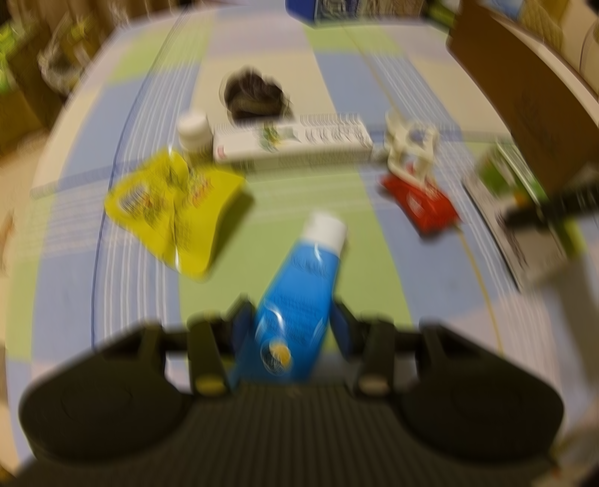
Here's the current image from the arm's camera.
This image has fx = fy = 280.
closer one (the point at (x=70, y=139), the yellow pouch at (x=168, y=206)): the yellow pouch at (x=168, y=206)
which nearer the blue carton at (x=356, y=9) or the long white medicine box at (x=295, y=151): the long white medicine box
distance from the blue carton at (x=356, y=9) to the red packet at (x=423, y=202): 40.6cm
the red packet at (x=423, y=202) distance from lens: 18.6cm
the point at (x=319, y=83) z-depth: 27.7cm
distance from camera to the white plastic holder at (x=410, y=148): 17.6cm
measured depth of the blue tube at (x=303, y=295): 14.7cm
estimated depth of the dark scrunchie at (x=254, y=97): 21.0cm
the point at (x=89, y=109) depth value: 26.1cm
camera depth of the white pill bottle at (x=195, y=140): 19.1cm
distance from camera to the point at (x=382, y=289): 18.0cm
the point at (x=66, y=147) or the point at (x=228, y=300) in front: the point at (x=228, y=300)
